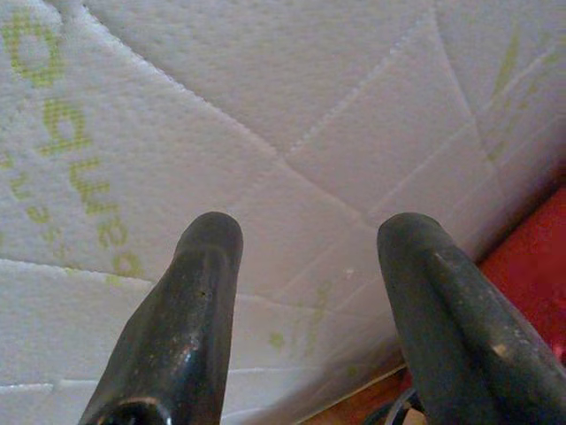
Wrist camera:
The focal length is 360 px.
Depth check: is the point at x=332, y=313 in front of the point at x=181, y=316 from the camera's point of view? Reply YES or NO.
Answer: NO.
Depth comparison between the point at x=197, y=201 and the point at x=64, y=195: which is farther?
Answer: The point at x=197, y=201.
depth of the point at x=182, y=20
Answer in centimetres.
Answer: 13.0 cm.
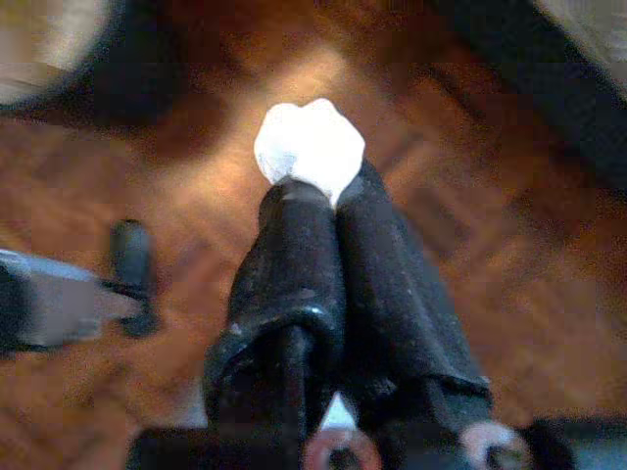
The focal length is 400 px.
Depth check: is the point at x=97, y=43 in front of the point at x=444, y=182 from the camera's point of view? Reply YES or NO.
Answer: YES.
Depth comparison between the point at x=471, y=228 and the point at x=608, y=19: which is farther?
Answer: The point at x=471, y=228.
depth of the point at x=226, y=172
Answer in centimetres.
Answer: 63.7 cm.
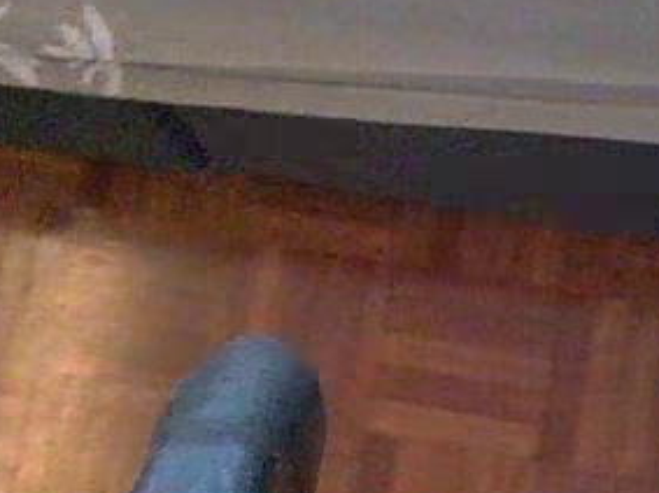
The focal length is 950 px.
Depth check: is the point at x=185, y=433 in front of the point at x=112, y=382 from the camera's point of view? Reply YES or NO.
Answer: YES.
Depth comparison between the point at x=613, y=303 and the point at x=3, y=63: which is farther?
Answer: The point at x=613, y=303.
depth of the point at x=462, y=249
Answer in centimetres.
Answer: 68.6 cm.
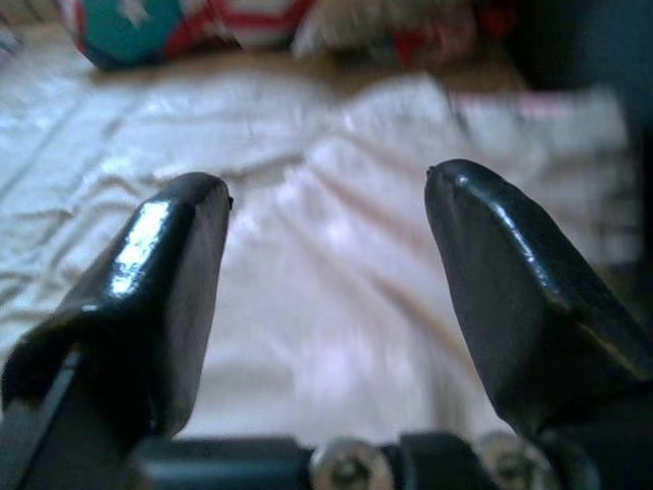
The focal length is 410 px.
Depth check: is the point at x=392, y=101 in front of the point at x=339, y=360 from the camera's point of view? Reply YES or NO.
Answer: NO.
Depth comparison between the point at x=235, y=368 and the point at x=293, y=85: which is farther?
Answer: The point at x=293, y=85.
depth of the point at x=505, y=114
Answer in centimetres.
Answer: 45.9 cm.
